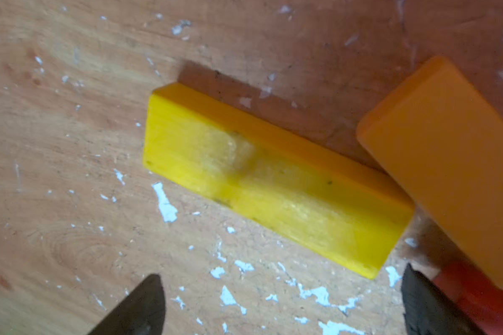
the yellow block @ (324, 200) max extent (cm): 9
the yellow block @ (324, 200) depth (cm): 9
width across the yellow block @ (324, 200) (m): 0.03
